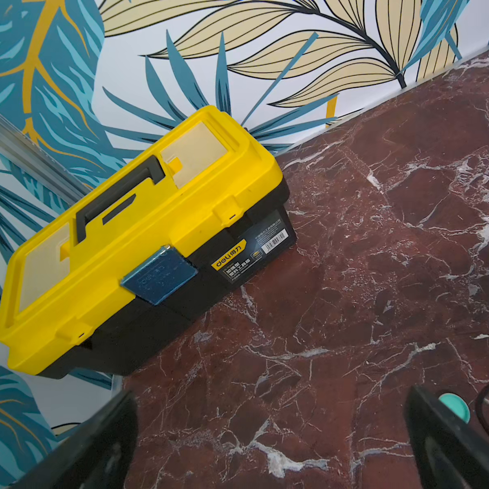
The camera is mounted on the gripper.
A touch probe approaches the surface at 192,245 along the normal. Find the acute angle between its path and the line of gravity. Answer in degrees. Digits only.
88
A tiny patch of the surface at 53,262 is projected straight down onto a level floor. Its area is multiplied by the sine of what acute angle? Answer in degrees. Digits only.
87
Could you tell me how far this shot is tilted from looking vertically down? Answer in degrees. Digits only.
42
